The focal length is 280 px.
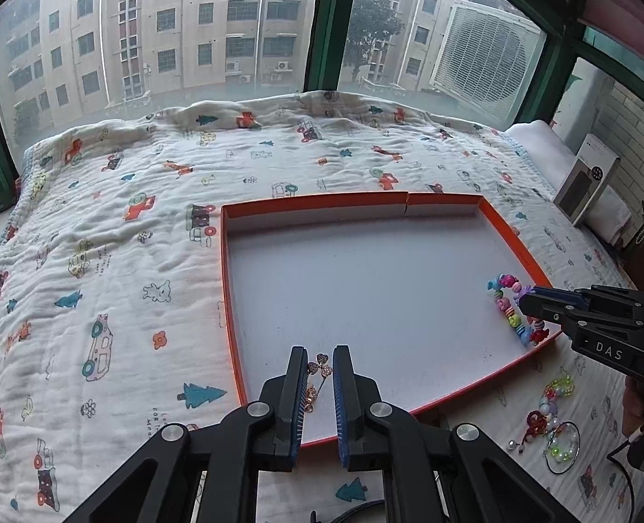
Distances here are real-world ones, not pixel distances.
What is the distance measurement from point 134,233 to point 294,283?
0.167 metres

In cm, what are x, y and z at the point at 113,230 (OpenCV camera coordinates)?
(-20.9, -3.5, 22.8)

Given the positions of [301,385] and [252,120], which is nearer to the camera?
[301,385]

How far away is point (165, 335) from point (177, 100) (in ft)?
1.245

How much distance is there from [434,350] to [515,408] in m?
0.092

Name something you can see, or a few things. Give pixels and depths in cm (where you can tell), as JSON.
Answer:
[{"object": "blanket", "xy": [90, 259], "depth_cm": 20.5}, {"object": "thin necklace", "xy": [319, 368]}, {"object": "box", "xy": [588, 186]}, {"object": "tray", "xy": [366, 202], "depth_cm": 27.2}]

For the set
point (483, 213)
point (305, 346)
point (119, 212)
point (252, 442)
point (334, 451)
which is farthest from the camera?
point (483, 213)

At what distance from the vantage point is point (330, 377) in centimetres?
17.5

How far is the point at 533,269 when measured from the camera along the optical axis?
0.246 m

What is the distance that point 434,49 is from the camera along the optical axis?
0.415m

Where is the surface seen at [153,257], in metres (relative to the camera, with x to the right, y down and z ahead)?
(-0.147, -0.006, 0.218)

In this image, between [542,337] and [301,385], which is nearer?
[301,385]

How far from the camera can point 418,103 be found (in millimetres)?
510

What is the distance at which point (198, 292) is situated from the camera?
0.204 meters

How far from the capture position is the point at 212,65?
0.339 meters

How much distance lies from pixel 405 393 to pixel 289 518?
11.3 centimetres

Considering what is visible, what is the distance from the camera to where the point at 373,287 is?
22.8cm

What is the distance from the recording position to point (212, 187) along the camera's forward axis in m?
0.282
